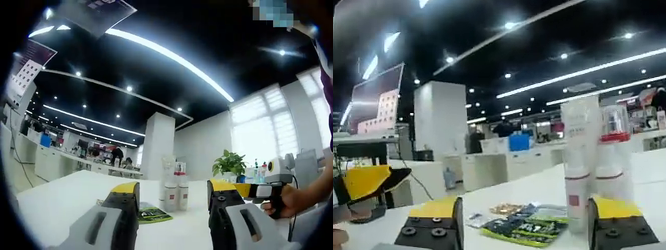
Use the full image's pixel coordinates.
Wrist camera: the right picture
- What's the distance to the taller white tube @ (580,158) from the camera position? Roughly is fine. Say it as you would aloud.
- Twenty-six centimetres
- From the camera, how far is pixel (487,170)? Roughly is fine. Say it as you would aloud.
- Three hundred seventy-six centimetres
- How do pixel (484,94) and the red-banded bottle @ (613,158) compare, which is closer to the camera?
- The red-banded bottle @ (613,158)
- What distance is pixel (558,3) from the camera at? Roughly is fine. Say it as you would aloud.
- Two hundred fifty-one centimetres
